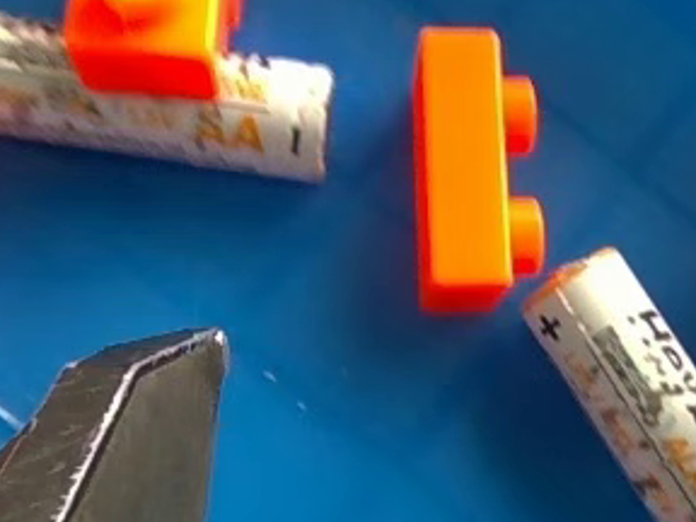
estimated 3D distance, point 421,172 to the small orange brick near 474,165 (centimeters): 1.0
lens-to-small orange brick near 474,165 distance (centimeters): 13.1
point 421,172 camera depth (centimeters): 13.9
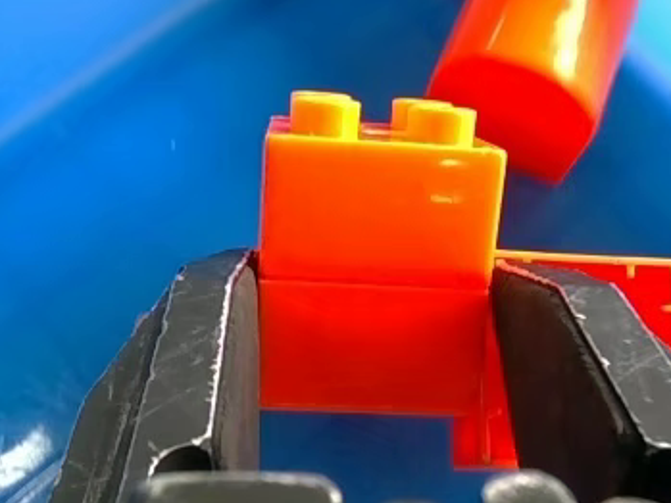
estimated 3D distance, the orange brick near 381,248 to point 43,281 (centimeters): 7.4
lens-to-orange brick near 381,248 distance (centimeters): 9.7
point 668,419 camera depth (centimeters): 6.5
